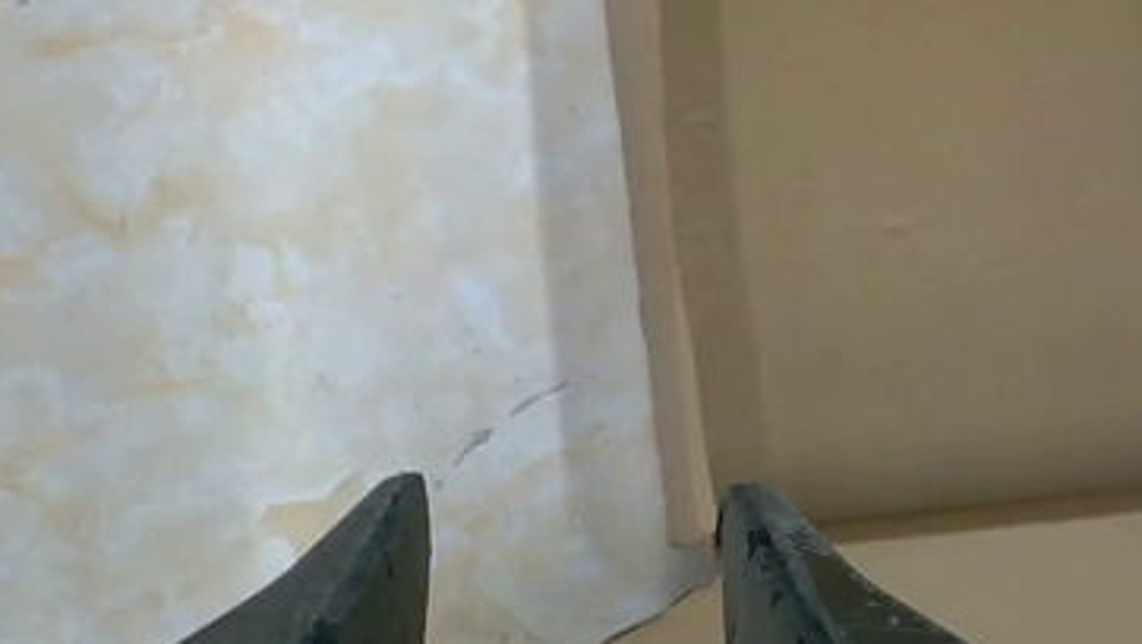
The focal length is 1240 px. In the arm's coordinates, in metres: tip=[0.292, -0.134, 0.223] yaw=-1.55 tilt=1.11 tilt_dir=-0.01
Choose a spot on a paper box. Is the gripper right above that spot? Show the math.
Paper box: pixel (1071, 232)
Spot straight below the gripper: (551, 596)
Gap right in the image ≈ 0.160 m
Gap up in the image ≈ 0.111 m
Image right, in the arm's axes = (cos(yaw), sin(yaw)) = (cos(-1.55), sin(-1.55)) = (0.021, -1.000)
Image up, in the arm's axes = (-sin(yaw), cos(yaw)) = (1.000, 0.021)
Move = gap right * image right + gap up * image up = 0.160 * (0.021, -1.000) + 0.111 * (1.000, 0.021) = (0.114, -0.158) m
Goal = tip + move = (0.292, -0.134) + (0.114, -0.158) = (0.406, -0.292) m
Distance to move = sqrt(0.114^2 + (-0.158)^2) = 0.195 m
Lined up (within 0.02 m)? 0.195 >= 0.02, so no
